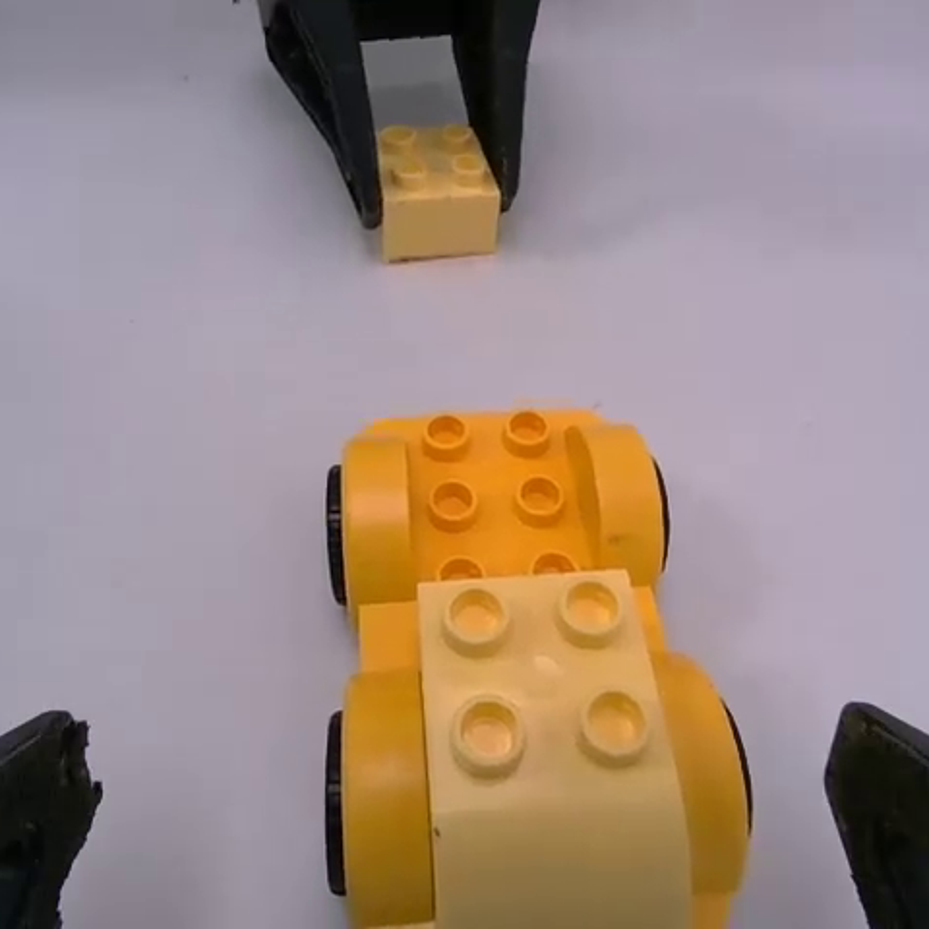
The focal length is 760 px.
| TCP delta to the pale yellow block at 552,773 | right by 0.012 metres; down by 0.002 metres; back by 0.001 metres |
